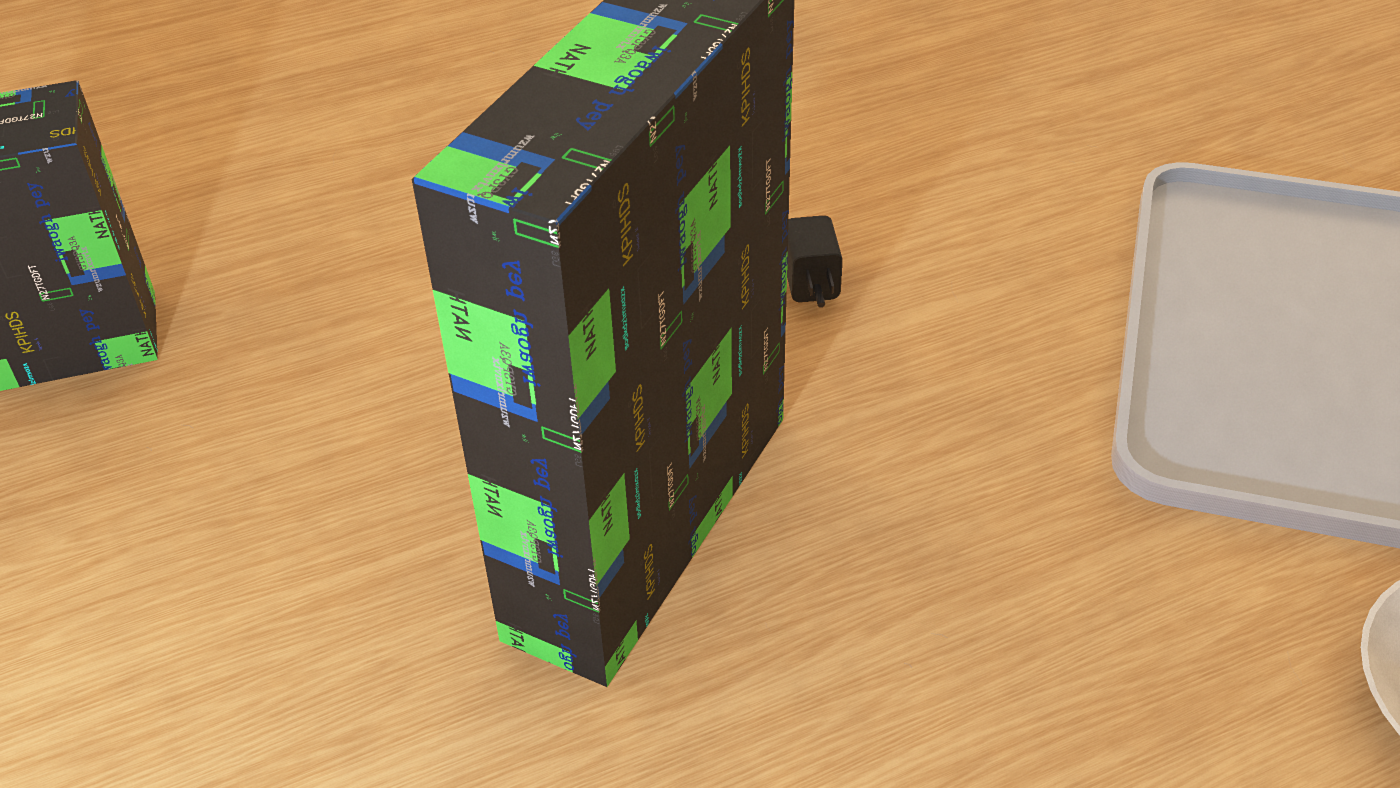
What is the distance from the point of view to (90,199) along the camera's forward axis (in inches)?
31.71

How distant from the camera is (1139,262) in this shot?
0.915m

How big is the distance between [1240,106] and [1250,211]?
127 mm

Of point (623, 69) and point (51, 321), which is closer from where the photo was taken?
point (623, 69)

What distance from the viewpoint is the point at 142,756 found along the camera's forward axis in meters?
0.696

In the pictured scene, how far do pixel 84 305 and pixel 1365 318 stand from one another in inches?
29.45

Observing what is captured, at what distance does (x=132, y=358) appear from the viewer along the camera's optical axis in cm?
88.4

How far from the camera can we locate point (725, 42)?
605mm

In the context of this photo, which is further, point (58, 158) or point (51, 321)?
point (51, 321)

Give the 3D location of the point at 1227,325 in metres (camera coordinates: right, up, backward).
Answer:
(0.314, 0.041, -0.889)

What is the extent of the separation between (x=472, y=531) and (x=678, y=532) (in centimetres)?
12.0

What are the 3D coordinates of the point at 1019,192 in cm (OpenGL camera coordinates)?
(21.2, 13.4, -99.1)

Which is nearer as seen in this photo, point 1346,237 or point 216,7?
point 1346,237

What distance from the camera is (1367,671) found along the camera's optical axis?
0.688m

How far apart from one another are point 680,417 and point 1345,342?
431 mm

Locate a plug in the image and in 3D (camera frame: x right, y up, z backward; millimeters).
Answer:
(813,260), at (68, 80, -893)

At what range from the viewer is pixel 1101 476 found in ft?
2.654

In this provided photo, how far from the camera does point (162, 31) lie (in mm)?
1160
